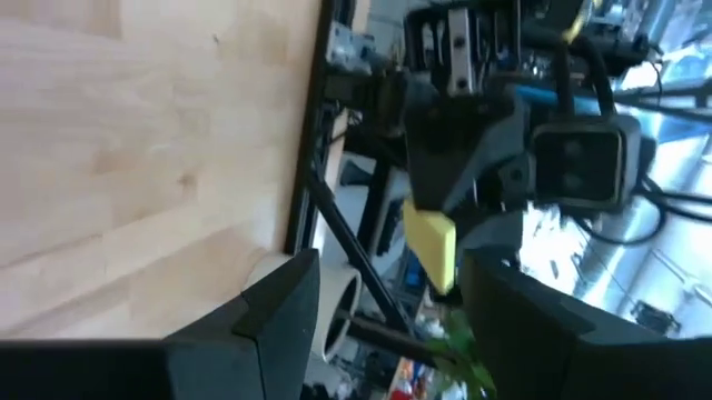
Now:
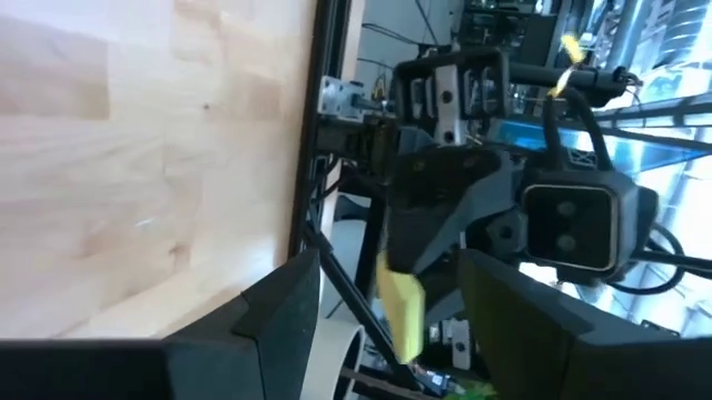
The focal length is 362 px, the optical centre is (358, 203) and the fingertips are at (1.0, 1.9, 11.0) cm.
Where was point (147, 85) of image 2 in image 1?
[158, 8]
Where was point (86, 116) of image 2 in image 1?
[96, 32]
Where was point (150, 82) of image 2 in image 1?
[162, 6]
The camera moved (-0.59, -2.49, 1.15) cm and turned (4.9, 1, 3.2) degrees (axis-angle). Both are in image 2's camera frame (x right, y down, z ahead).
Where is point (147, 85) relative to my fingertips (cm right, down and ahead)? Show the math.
In image 1: (158, 8)
Lens distortion: small
Corrected for the turn = (158, 8) rotated by (-4.9, -1, -3.2) degrees = (148, 56)
Shift in y = 56 - 85 = -29 px
Pixels from centre = 56 - 203 = -147 px
Depth = (focal length * move down - pixels from centre * move ahead) / shift = (362 * (-2.49) - (-147) * 1.15) / (-29) = (-901.38 - (-169.05)) / (-29) = -732.33 / (-29) = 25.3 cm
Right of the camera ≈ -15.0 cm
Down from the camera ≈ -8.4 cm
Offset = (right, down, depth) - fingertips = (-15.0, -8.4, 25.3) - (1.0, 1.9, 11.0) = (-16.0, -10.3, 14.3) cm
Between the fingers? no
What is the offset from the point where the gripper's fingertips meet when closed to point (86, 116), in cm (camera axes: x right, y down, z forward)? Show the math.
In image 1: (96, 32)
Lens distortion: small
Corrected for the turn = (96, 32) rotated by (-4.9, -1, -3.2) degrees = (87, 81)
Shift in y = 81 - 116 = -35 px
Pixels from centre = 81 - 203 = -122 px
Depth = (focal length * move down - pixels from centre * move ahead) / shift = (362 * (-2.49) - (-122) * 1.15) / (-35) = (-901.38 - (-140.3)) / (-35) = -761.08 / (-35) = 21.7 cm
Right of the camera ≈ -16.6 cm
Down from the camera ≈ -5.3 cm
Offset = (right, down, depth) - fingertips = (-16.6, -5.3, 21.7) - (1.0, 1.9, 11.0) = (-17.6, -7.2, 10.7) cm
Between the fingers? no
